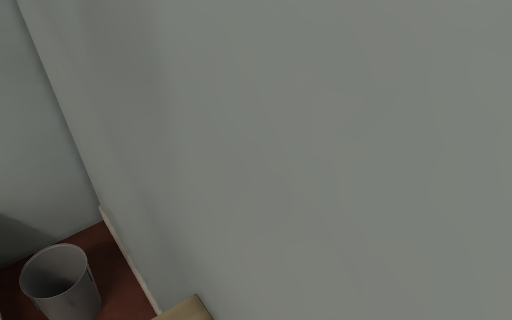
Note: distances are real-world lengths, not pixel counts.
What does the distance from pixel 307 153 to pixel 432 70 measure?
0.125 metres

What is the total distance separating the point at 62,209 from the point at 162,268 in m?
1.071

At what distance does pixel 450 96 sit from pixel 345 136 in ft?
0.258

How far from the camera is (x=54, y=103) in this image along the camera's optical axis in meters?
1.785

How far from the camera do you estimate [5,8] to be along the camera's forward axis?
151.7 cm

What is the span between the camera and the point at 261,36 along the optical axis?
11.38 inches

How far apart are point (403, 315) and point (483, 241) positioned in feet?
0.333

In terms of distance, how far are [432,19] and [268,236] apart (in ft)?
0.936

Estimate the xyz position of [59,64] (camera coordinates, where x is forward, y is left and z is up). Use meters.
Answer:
(1.249, 0.523, 0.254)

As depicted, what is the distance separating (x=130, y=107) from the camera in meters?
0.706

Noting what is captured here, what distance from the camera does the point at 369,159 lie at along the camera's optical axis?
0.811 ft

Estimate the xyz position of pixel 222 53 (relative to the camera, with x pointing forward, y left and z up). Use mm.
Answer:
(348, 25, 79)

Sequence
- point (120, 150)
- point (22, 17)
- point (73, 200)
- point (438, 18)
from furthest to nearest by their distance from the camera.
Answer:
point (73, 200) > point (22, 17) > point (120, 150) > point (438, 18)

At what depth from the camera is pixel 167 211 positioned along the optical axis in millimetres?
805

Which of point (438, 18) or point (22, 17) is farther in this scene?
point (22, 17)

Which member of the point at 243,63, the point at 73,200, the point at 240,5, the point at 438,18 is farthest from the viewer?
the point at 73,200

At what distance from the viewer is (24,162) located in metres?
1.847

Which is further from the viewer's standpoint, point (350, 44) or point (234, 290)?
point (234, 290)

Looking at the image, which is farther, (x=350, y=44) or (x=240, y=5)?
(x=240, y=5)

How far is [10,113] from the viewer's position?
171.1 centimetres

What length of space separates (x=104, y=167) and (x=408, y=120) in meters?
1.265

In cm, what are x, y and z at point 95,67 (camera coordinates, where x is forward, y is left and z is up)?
(81.5, 27.9, 16.1)

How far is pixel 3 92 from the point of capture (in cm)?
165.6
